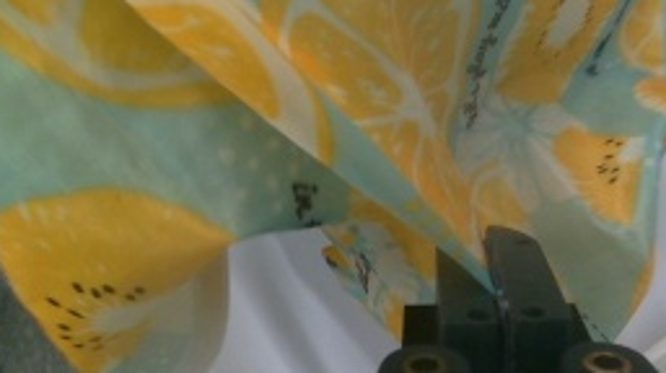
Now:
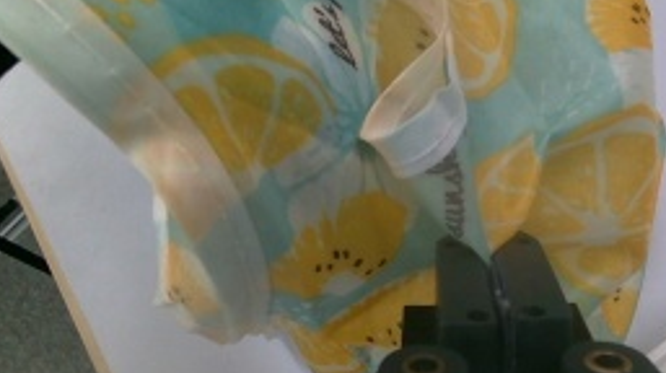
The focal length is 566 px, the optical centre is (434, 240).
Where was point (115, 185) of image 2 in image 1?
hidden
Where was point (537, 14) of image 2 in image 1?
out of view
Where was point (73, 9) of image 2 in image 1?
out of view
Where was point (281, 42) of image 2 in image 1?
out of view
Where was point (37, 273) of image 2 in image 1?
hidden
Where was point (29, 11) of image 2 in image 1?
out of view
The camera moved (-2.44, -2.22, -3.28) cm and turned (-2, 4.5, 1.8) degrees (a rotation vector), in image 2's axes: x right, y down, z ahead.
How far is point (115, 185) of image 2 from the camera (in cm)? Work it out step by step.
Match in image 1: hidden, so can't triangulate
Depth ≈ 38.8 cm
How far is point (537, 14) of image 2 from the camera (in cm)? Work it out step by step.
Match in image 1: out of view, so can't triangulate
Depth ≈ 10.3 cm
